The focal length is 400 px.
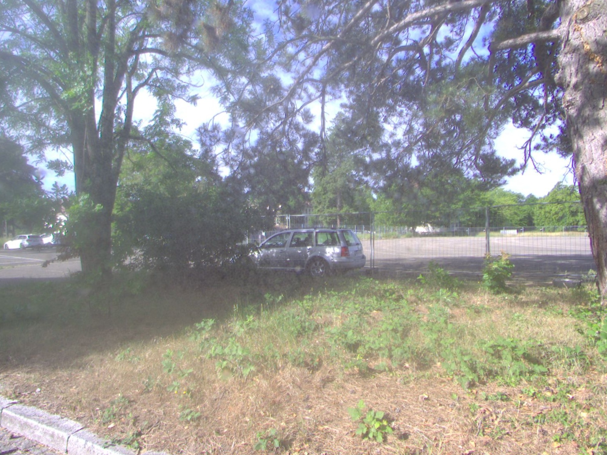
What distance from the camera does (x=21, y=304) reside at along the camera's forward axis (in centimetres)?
692

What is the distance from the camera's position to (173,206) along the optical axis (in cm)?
766

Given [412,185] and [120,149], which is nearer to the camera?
[120,149]

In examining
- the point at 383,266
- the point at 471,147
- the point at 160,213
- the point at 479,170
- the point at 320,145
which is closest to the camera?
the point at 160,213

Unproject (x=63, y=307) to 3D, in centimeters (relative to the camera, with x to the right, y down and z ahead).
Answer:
(-424, 136, 684)

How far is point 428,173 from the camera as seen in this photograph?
1167cm

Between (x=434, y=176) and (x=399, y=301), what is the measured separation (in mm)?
6267

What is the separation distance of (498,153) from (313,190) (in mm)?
5587

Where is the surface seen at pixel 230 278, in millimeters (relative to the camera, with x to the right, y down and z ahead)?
(-1755, 1165, 9468)

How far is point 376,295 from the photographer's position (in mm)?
7653

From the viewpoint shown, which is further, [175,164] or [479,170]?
[479,170]

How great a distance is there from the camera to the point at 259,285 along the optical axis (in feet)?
30.7

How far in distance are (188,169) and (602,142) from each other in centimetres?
892

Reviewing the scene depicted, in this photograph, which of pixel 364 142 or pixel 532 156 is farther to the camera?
pixel 364 142

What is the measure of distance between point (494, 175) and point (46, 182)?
10.5m

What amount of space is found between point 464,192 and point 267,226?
6.49 meters

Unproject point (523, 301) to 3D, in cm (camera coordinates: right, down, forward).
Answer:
(380, 124, 710)

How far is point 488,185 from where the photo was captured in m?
12.5

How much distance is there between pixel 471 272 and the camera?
13565mm

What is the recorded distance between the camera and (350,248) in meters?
11.2

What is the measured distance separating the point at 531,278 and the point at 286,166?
7.77 metres

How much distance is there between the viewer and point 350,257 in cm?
1118

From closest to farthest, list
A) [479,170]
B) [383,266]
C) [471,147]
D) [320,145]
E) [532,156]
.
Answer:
[320,145] → [532,156] → [471,147] → [479,170] → [383,266]
